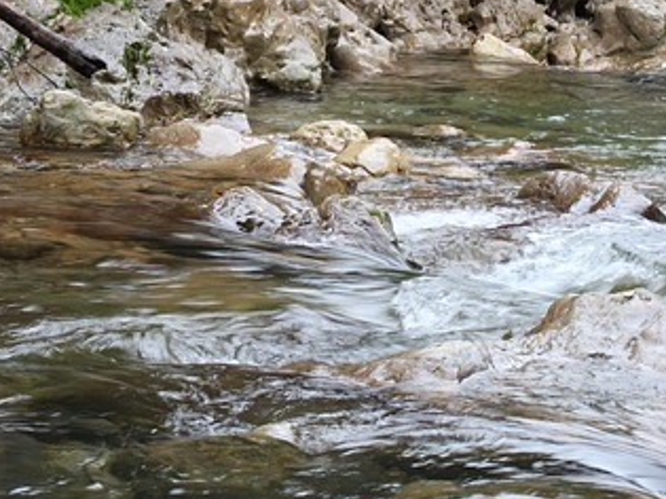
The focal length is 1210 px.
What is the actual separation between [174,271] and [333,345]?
1.00 m

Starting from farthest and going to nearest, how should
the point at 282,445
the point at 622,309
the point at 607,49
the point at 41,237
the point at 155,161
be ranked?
1. the point at 607,49
2. the point at 155,161
3. the point at 41,237
4. the point at 622,309
5. the point at 282,445

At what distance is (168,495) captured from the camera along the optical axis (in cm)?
266

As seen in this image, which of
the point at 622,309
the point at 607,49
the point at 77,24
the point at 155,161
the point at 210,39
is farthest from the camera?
the point at 607,49

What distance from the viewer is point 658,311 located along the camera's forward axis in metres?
4.27

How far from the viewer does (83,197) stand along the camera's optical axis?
20.5 ft

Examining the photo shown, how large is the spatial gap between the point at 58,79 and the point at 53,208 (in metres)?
3.54

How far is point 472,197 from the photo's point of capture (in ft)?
23.3

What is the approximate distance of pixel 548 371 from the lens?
3.88 m

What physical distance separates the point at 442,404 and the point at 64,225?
267cm

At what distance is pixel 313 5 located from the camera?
1320 cm

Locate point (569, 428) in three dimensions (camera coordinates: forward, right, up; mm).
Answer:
(3302, 626, -473)

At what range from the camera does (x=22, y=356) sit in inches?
144

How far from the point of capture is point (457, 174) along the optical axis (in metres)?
7.81

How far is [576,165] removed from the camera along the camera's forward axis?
8444 mm

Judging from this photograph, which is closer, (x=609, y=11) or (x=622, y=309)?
(x=622, y=309)

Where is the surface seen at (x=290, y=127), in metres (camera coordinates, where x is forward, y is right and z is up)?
(9.45, -0.33, 0.96)

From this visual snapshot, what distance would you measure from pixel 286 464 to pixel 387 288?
7.19 feet

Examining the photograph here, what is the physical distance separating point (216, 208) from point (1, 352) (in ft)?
8.28

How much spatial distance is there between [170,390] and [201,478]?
773mm

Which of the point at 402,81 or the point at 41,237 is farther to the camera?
the point at 402,81

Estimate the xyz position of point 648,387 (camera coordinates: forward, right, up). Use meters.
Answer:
(3.80, 0.95, -0.42)

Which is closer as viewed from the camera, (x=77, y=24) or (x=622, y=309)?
(x=622, y=309)
